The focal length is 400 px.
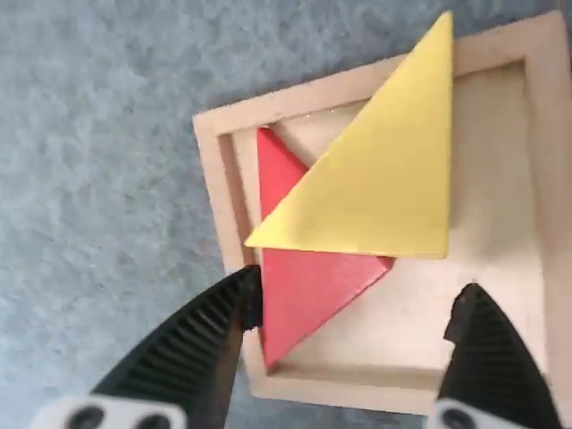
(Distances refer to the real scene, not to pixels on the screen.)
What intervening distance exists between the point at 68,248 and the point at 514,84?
218 mm

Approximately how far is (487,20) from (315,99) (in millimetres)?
56

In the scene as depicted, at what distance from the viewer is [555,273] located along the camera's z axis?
4.92 inches

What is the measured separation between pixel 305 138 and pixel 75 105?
4.69 inches

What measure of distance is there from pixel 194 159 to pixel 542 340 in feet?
0.474

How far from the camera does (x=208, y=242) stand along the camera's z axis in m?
0.178

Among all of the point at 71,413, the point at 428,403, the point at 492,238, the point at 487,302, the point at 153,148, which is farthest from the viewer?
the point at 153,148

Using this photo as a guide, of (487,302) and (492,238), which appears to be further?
(492,238)

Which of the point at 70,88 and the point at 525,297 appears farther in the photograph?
the point at 70,88

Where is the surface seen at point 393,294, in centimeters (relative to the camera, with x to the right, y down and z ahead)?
(3.7, 2.9, 14.9)

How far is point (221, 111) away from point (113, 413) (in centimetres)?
11.2

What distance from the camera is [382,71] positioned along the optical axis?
128mm

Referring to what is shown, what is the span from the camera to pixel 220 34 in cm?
15.3

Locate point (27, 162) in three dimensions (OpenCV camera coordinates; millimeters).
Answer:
(-143, -28, 216)

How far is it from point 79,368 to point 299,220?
0.625ft

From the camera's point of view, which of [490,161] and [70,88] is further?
[70,88]

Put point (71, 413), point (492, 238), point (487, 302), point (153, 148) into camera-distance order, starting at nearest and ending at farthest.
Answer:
point (71, 413), point (487, 302), point (492, 238), point (153, 148)

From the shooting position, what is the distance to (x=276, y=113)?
0.147m

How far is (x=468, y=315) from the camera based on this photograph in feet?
0.339

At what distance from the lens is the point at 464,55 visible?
0.391 feet

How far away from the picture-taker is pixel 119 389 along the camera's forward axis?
78 millimetres

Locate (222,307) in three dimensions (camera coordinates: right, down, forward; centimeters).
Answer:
(-1.8, 2.4, 10.3)

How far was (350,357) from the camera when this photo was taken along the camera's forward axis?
16.2 centimetres
